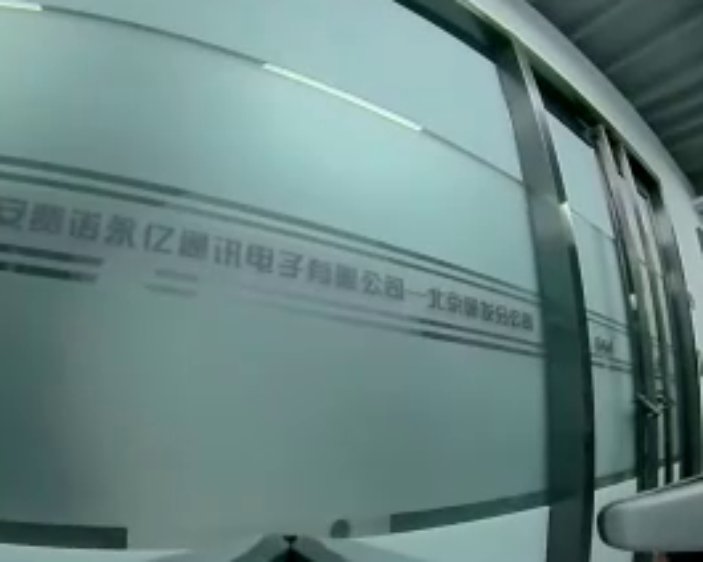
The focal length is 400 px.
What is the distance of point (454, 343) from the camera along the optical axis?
100.8 cm

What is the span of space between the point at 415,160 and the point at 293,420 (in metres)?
0.77

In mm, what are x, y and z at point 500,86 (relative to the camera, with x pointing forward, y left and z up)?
(1563, -608, 789)

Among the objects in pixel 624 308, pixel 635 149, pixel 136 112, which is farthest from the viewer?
pixel 635 149

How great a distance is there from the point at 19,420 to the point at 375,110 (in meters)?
1.09

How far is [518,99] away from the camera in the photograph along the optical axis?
4.964ft

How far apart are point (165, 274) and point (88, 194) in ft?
0.67

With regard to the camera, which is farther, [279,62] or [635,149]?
[635,149]

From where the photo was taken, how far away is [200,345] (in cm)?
66.1

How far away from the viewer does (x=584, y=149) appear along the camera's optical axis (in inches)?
73.65

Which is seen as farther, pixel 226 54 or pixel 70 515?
pixel 226 54

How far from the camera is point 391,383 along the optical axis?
34.09 inches

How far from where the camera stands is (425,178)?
111.7 cm

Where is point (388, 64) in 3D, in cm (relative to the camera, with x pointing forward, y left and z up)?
(119.2, -12.6, 66.4)

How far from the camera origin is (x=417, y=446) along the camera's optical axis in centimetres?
86.1

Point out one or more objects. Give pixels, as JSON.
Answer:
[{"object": "frosted glass wall", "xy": [181, 144]}]

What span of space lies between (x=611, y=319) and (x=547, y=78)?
113.1cm

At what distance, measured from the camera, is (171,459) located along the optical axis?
576 mm
